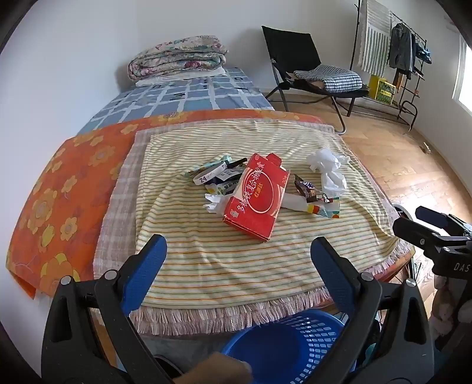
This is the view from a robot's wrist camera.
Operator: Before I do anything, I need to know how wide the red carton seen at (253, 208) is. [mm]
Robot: Close to 78 mm.
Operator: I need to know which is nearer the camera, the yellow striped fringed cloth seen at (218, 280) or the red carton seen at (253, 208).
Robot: Pretty sure it's the yellow striped fringed cloth.
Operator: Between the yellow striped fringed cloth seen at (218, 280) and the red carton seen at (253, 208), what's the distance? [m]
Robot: Roughly 0.120 m in a straight line.
